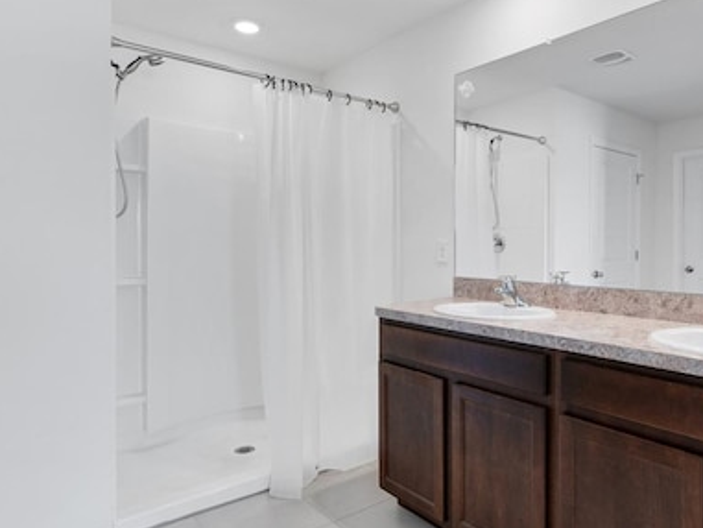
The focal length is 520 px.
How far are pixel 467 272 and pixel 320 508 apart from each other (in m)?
1.30

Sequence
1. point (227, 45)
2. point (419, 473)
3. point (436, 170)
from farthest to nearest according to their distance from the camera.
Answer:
1. point (227, 45)
2. point (436, 170)
3. point (419, 473)

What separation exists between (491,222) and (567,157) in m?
0.49

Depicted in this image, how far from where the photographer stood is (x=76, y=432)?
202cm

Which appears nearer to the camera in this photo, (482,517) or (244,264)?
(482,517)

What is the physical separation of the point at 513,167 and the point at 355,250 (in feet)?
3.12

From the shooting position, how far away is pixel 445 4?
2.54 meters

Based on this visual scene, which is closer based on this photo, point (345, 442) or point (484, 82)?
point (484, 82)

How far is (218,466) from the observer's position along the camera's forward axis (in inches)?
111

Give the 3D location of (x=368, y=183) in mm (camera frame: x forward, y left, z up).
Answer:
(2838, -106, 446)

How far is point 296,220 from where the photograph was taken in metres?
2.58

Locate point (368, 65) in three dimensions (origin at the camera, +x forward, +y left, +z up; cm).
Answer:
(318, -12, 124)

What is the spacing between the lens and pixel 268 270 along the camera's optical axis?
99.4 inches

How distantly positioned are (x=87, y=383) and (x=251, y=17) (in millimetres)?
1976

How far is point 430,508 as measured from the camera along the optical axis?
206 centimetres

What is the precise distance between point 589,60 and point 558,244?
0.78 meters

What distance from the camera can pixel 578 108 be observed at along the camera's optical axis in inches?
82.6

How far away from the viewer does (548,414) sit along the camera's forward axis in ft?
5.19

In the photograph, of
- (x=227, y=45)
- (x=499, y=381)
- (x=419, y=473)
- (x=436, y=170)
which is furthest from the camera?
(x=227, y=45)

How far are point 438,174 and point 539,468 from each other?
62.5 inches

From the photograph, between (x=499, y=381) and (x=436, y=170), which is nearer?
(x=499, y=381)

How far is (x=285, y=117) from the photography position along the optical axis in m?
2.54

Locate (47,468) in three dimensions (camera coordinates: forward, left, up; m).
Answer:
(1.97, 1.06, -0.71)
